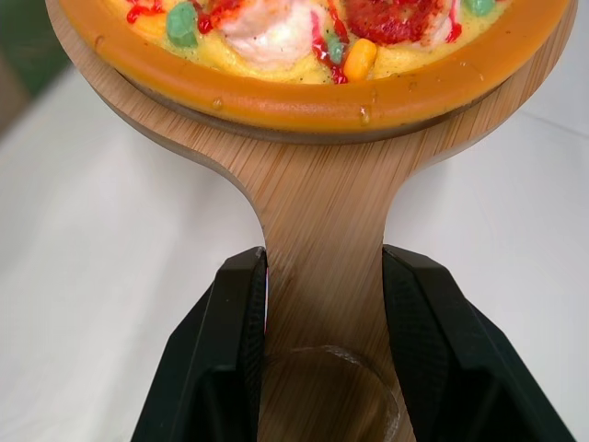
Between the point at (422, 268) and the handle @ (322, 211), the one that comes first in depth is the point at (422, 268).
In camera coordinates, the point at (123, 103) has a depth of 10.8 cm.
From the viewpoint of this photo, the point at (316, 118) is 8.7 cm away.
The point at (207, 22) sits 9.6 cm from the camera.
The handle @ (322, 211) and the point at (264, 127) sit about 2.7 cm from each other.
The estimated distance from the point at (316, 118) to the point at (123, 103) is 6.1 cm.
